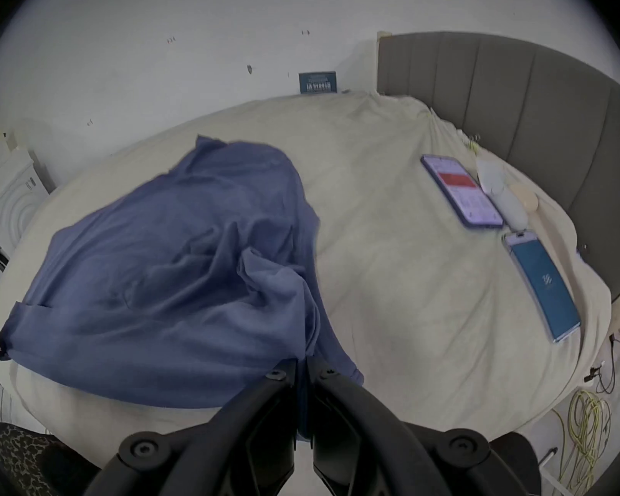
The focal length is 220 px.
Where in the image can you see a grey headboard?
(534,130)

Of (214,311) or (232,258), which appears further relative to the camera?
(232,258)

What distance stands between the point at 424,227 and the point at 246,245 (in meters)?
0.195

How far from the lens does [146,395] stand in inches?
4.93

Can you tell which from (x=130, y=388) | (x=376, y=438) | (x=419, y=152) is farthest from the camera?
(x=419, y=152)

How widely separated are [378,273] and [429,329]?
6.9 centimetres

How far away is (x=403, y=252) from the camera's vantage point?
207 mm

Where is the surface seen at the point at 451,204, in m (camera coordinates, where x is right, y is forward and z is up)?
(0.188, 0.250, 0.061)

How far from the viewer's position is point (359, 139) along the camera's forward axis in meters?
0.379

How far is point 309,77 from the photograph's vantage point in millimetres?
846

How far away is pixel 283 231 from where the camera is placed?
226mm

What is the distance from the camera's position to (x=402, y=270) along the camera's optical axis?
0.636 ft

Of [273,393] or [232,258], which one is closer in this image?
[273,393]

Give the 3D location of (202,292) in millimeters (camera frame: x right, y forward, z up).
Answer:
(-102, 189, -41)

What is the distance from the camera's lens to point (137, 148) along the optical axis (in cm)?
65.2

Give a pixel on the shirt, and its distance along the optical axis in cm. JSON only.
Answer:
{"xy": [161, 257], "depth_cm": 21.8}

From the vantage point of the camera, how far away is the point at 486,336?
5.59 inches

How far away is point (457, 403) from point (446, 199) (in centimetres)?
24.6

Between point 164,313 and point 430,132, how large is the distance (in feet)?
1.807
